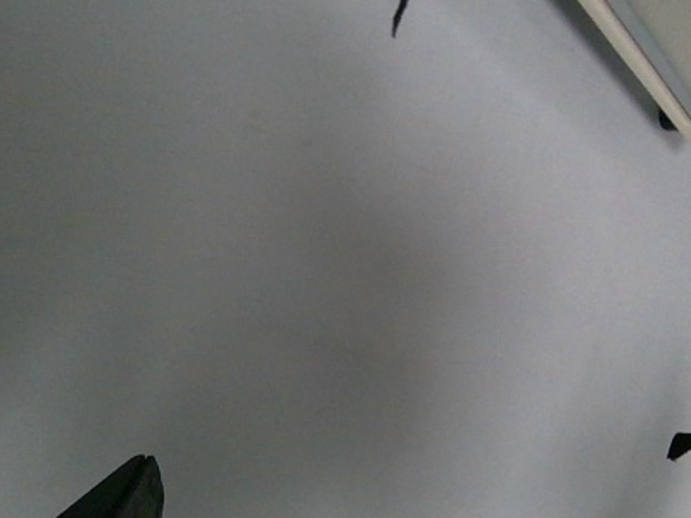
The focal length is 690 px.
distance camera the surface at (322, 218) The surface at (322, 218) sits 7.9 inches from the camera.
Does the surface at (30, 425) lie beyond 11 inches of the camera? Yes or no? No.
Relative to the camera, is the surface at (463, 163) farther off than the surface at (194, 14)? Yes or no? Yes.
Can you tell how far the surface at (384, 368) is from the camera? Along the camera's viewing axis, the surface at (384, 368) is 8.8 inches out.
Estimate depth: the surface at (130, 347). The distance between the lens and the surface at (130, 347) is 6.4 inches.
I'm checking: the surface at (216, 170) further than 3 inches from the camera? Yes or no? Yes.
